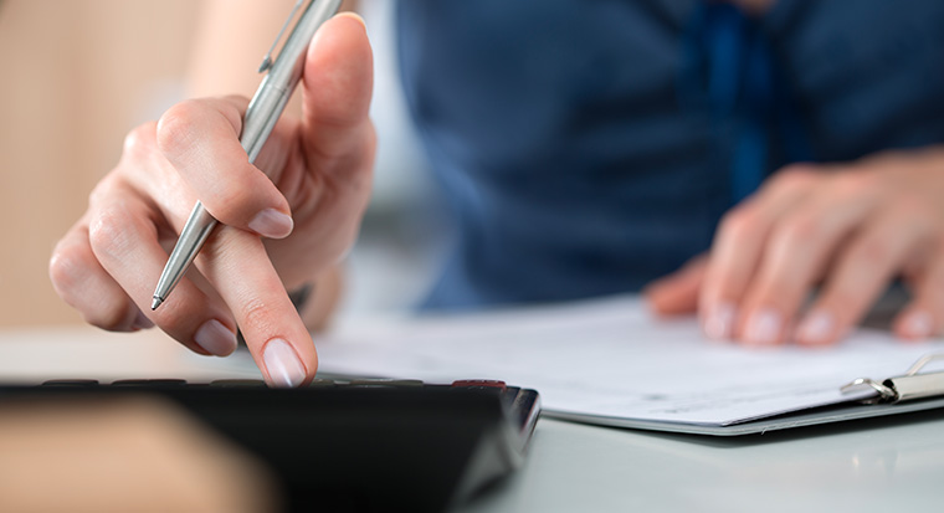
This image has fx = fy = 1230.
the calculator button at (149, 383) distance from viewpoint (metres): 0.300
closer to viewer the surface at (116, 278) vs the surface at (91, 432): surface at (91, 432)
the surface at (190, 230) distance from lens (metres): 0.321
